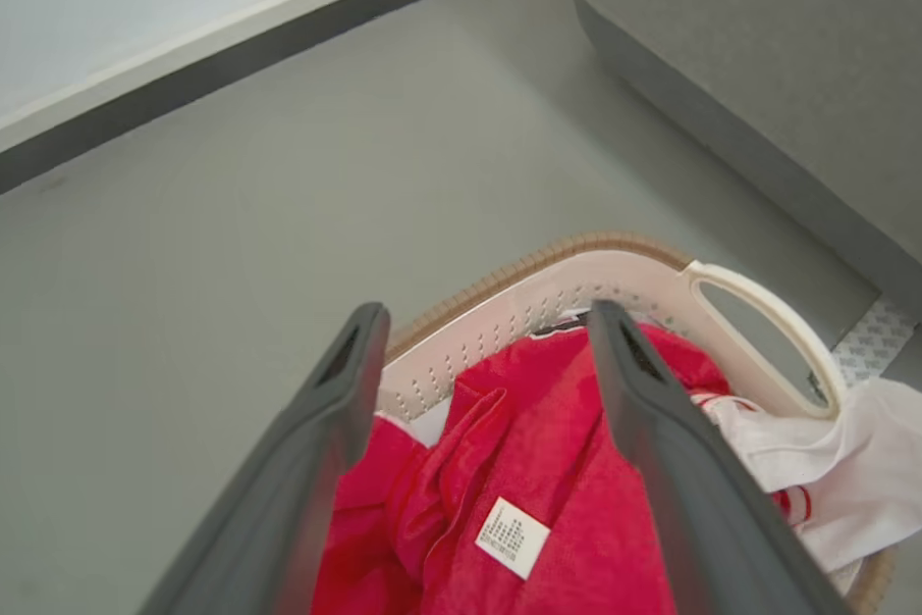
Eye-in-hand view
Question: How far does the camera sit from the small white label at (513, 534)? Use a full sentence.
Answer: The range from the camera to the small white label at (513, 534) is 25.8 centimetres.

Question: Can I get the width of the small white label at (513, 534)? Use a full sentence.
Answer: Measured across, the small white label at (513, 534) comes to 3.2 centimetres.

